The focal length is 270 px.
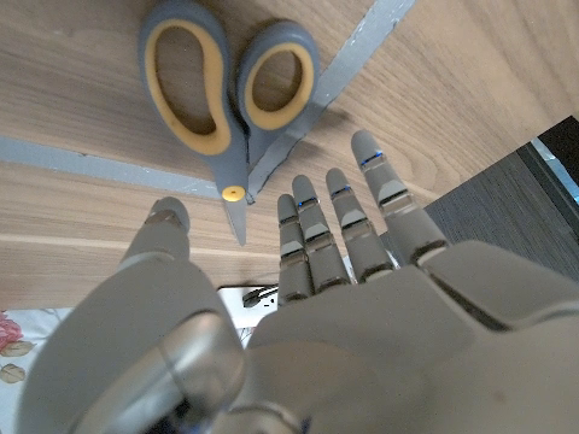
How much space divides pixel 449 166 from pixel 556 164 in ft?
4.199

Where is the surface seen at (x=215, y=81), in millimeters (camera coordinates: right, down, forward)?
(-34, -58, 127)

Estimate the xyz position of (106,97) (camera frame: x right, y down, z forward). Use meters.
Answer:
(-0.090, -0.054, 0.135)

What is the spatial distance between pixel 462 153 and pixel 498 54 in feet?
0.310

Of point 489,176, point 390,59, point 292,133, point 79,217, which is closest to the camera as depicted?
point 390,59

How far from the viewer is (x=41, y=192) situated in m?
0.177

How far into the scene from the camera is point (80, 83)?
0.128 m

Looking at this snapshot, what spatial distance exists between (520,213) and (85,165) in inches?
57.88

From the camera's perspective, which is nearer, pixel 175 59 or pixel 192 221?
pixel 175 59

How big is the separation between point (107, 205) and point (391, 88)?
21.0cm

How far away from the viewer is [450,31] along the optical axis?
0.145 m

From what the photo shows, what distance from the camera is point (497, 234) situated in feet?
3.850

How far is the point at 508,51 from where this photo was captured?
0.532ft

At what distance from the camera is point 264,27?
12.4cm

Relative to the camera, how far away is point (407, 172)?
25.0 cm

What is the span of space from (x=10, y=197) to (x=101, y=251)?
8.6cm

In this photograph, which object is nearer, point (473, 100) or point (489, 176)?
point (473, 100)

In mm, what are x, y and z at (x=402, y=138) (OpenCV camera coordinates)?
(87, -56, 208)

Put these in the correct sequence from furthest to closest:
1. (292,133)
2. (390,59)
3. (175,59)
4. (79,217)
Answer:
(79,217), (292,133), (390,59), (175,59)

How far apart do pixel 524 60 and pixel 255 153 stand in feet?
0.589

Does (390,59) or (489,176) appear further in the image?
(489,176)

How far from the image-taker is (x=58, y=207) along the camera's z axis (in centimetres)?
19.2

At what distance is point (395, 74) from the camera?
159mm
